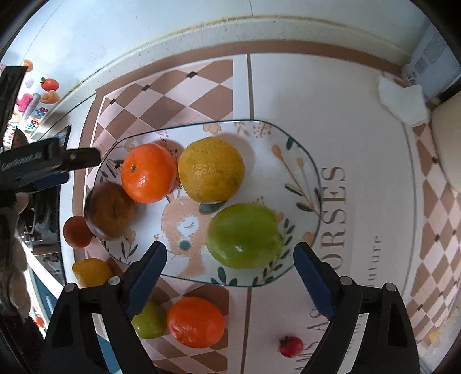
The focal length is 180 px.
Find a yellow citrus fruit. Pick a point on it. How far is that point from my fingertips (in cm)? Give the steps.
Where the fingertips would meet: at (230, 244), depth ≈ 12.9 cm
Yellow citrus fruit: at (210, 165), depth ≈ 13.1 cm
Forward = object depth − fingertip depth = 13.1 − 12.9 = 0.2 cm
Right of the fingertips ≈ -1.5 cm
Down from the fingertips ≈ -5.9 cm
Total distance = √(forward² + right² + down²) = √(0.2² + (-1.5)² + (-5.9)²) = 6.1 cm
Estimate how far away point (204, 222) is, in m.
0.18
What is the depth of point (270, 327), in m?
0.16
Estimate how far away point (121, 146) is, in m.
0.19
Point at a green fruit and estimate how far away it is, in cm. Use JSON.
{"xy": [244, 238], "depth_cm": 12.1}
